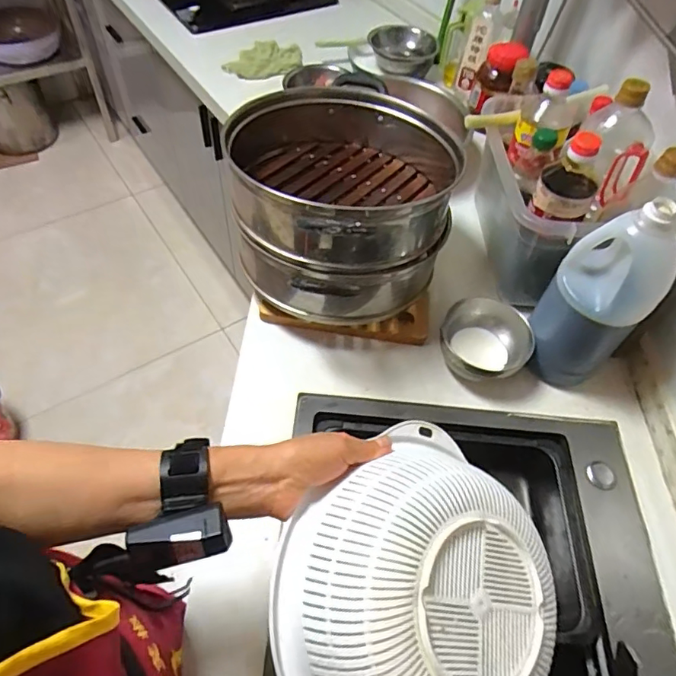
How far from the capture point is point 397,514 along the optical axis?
1.280ft

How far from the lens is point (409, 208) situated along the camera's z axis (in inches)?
23.65

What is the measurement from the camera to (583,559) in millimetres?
631

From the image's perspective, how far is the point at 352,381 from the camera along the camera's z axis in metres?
0.741

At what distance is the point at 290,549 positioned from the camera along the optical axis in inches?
16.34

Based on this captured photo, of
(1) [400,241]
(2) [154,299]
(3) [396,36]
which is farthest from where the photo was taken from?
(2) [154,299]

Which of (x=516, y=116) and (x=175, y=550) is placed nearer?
(x=175, y=550)

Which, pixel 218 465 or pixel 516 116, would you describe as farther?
pixel 516 116

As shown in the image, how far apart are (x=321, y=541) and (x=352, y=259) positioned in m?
0.347

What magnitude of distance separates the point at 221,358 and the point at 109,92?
1.277 m

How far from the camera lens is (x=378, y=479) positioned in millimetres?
422

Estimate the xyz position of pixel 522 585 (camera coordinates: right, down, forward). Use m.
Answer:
(0.150, 0.201, 0.419)

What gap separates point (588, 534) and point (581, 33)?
90.8 cm

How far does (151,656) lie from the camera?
395 millimetres

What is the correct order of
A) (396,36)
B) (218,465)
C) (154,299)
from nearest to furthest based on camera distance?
(218,465)
(396,36)
(154,299)

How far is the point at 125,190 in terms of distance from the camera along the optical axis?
2.026 m

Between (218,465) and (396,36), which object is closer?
(218,465)

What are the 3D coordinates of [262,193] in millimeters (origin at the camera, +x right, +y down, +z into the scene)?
(-87, -166, 593)

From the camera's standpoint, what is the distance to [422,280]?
73.7 centimetres

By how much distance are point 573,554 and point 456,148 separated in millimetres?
530

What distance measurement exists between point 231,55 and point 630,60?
2.842ft

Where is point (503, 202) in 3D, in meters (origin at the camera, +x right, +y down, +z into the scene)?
(0.251, -0.206, 0.784)

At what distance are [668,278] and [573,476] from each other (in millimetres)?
278
